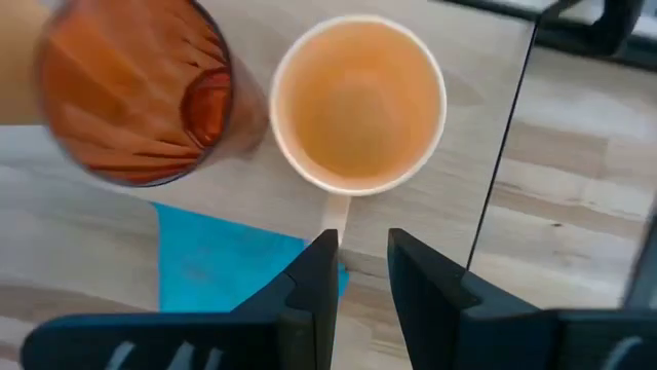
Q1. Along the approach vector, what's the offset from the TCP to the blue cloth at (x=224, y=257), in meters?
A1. 0.152 m

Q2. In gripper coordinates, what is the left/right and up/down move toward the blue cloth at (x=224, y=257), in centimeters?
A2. left: 10.8 cm, then down: 10.3 cm

